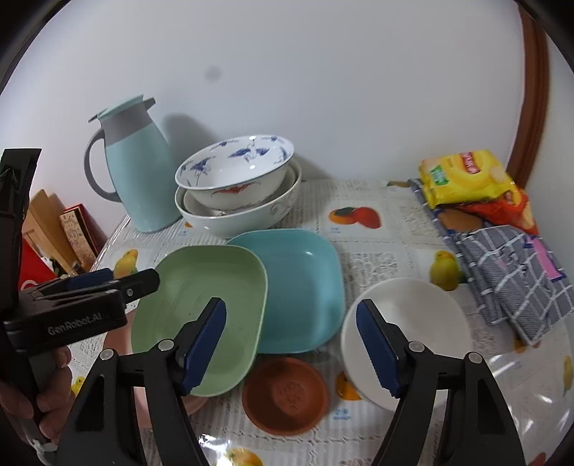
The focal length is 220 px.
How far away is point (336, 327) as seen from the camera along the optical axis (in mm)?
190

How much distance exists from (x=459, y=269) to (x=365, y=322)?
246 millimetres

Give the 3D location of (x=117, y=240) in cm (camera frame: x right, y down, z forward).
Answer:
(-34.5, -0.7, 34.0)

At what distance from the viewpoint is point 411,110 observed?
1.032ft

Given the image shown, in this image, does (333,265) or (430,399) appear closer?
(430,399)

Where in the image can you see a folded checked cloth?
[517,280]

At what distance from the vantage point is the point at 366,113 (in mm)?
332

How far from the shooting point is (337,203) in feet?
1.182

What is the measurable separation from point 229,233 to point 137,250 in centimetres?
18.8

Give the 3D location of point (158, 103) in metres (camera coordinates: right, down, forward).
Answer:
(-0.256, -0.271, 0.305)

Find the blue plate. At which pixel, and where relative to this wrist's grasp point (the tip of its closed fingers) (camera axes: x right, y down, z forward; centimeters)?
(301,287), offset (1.0, 1.1, 11.1)

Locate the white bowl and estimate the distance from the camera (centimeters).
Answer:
(433, 317), 17.1 centimeters

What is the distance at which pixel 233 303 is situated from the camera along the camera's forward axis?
19.6cm

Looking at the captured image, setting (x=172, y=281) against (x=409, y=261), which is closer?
(x=172, y=281)

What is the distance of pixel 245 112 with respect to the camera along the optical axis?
0.337 metres

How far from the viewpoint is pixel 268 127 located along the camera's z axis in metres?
0.359

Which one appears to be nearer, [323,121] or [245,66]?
[245,66]

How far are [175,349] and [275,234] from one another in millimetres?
201

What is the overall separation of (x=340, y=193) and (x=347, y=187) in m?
0.026

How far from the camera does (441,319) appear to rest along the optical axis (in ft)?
0.539
